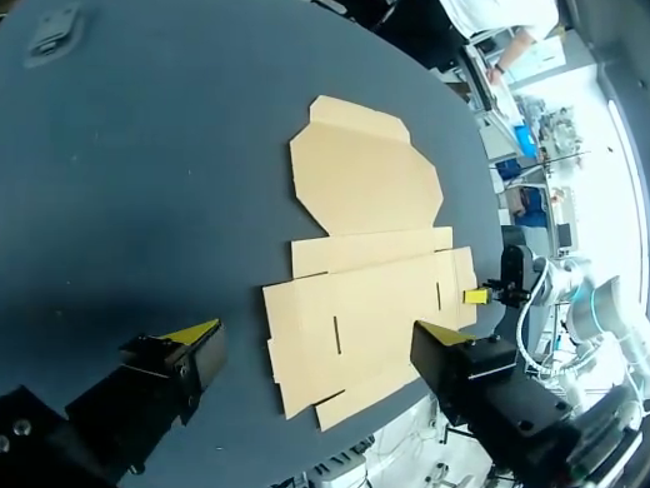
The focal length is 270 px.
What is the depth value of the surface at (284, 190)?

Approximately 10.1 inches.

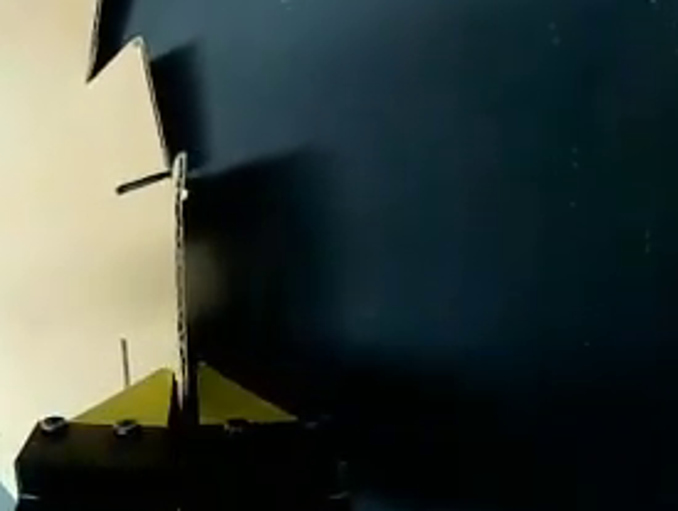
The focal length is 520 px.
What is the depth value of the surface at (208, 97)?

Approximately 4.9 inches.

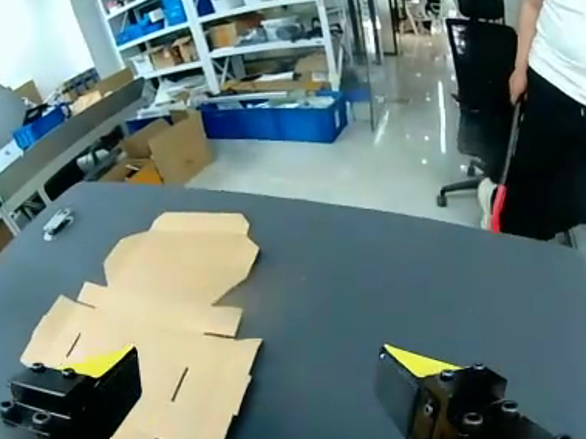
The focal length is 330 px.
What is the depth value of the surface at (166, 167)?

Approximately 77.6 inches.

